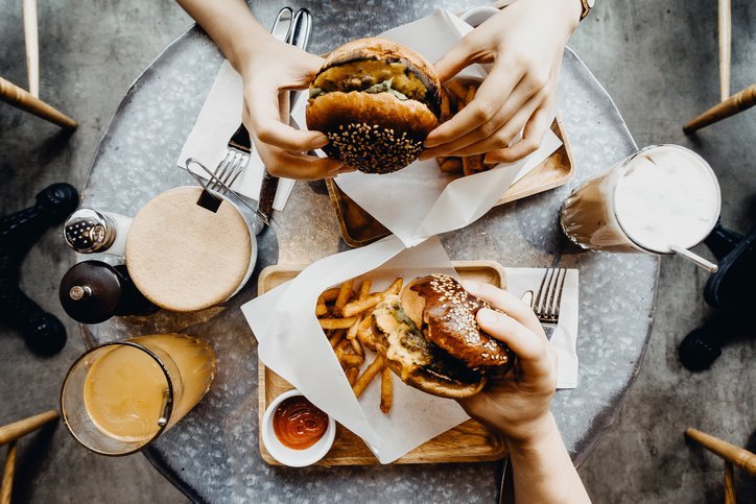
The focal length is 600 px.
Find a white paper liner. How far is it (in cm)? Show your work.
Pixel: (320, 361)
Endpoints: (311, 265), (405, 453)
Apparent span = sqrt((405 - 311)^2 + (453 - 265)^2) = 210 px
Physical span ≈ 18.9 cm
Depth = focal length * physical span / apparent span = 600 * 18.9 / 210 = 54.0 cm
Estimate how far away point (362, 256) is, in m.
0.547
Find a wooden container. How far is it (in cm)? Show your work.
Pixel: (350, 442)
Endpoints: (258, 363), (502, 438)
Apparent span = sqrt((502 - 258)^2 + (438 - 363)^2) = 255 px
Physical span ≈ 23.8 cm
Depth = focal length * physical span / apparent span = 600 * 23.8 / 255 = 56.0 cm
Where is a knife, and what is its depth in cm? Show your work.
Pixel: (298, 41)
Endpoints: (258, 233), (300, 9)
Apparent span = sqrt((300 - 258)^2 + (233 - 9)^2) = 228 px
Physical span ≈ 21.2 cm
Depth = focal length * physical span / apparent span = 600 * 21.2 / 228 = 55.8 cm
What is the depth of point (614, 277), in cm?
58.2
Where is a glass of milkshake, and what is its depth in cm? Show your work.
Pixel: (645, 206)
Endpoints: (560, 220), (718, 191)
Apparent span = sqrt((718 - 560)^2 + (220 - 191)^2) = 161 px
Physical span ≈ 13.9 cm
Depth = focal length * physical span / apparent span = 600 * 13.9 / 161 = 51.8 cm
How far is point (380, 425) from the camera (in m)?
0.545
